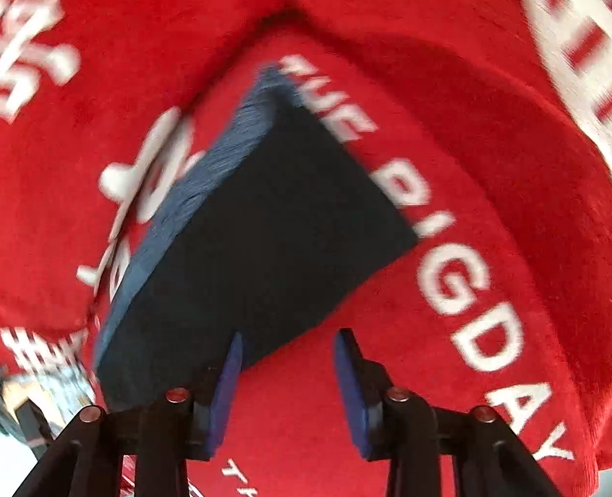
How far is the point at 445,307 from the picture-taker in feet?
0.456

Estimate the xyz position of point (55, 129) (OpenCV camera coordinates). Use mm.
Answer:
(-245, -124, 204)

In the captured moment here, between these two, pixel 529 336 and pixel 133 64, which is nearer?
pixel 529 336

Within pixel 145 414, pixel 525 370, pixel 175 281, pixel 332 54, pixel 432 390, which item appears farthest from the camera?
pixel 175 281

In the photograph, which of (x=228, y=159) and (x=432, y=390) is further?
(x=228, y=159)

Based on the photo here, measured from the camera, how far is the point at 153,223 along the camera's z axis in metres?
0.276

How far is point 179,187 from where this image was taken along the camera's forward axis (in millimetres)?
253

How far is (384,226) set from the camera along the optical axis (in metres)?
0.160

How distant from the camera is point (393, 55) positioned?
15.4cm

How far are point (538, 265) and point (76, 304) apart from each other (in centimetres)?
63.8

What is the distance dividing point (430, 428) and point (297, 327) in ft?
0.417

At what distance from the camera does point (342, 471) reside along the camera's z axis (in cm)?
15.8

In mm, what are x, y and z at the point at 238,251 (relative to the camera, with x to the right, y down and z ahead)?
(-47, 2, 209)

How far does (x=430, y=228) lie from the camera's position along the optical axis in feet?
0.486

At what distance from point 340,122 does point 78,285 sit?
1.523ft

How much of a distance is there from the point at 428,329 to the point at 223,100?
0.756 ft

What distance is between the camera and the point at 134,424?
0.065 meters

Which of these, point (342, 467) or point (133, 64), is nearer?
point (342, 467)

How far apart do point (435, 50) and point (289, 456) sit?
0.281m

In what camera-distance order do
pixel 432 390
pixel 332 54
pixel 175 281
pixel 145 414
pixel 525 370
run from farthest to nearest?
1. pixel 175 281
2. pixel 332 54
3. pixel 432 390
4. pixel 525 370
5. pixel 145 414

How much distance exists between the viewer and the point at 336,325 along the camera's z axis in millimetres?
168

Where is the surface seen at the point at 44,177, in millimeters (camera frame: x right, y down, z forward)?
(-289, -85, 234)

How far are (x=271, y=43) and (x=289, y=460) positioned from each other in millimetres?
336
